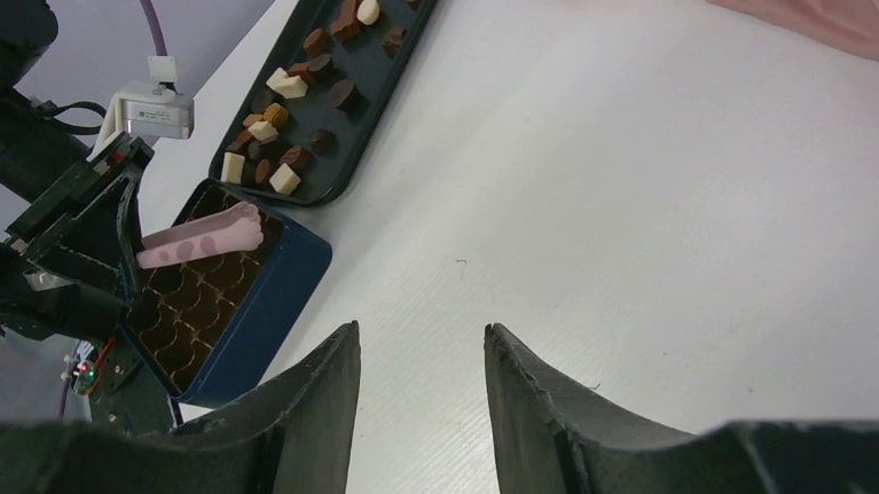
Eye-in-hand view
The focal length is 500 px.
Measured from the fingertips, the brown gridded insert is 0.401 m away.
